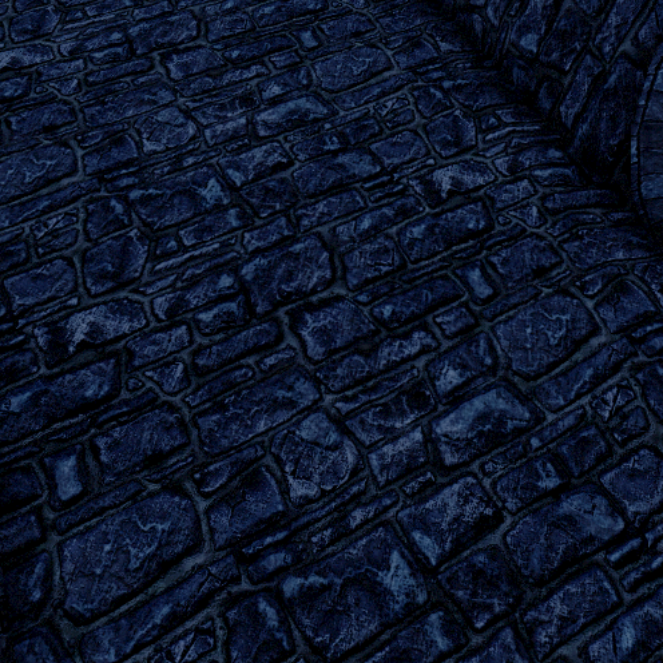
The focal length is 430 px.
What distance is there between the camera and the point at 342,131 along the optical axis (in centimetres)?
429

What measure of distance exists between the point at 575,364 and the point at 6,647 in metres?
4.29

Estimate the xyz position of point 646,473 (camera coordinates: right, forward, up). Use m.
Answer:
(2.29, 3.17, -1.03)

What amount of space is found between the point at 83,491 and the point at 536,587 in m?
3.11

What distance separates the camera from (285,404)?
326cm

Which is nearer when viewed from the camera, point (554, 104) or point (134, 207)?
point (134, 207)

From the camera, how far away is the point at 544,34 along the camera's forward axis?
4106 millimetres

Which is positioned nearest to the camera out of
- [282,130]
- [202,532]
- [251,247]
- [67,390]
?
[202,532]

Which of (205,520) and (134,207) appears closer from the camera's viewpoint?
(205,520)

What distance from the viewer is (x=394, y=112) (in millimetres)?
4416

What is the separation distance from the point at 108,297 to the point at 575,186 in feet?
14.5

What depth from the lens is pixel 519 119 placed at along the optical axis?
4412mm

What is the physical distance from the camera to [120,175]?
4000 millimetres

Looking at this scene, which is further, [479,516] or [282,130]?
[282,130]

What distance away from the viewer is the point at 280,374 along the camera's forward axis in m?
3.35

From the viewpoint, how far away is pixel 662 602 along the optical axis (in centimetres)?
288

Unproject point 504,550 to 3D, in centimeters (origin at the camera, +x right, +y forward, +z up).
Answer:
(117, 296, -146)

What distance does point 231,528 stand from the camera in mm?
2945

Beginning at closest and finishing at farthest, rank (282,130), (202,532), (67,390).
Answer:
(202,532) → (67,390) → (282,130)

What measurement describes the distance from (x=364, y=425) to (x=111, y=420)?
1.86 m

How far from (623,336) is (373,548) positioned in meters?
2.65

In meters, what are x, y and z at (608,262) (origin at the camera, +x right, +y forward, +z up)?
(2.49, 3.83, 0.63)

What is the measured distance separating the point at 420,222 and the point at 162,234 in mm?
2340
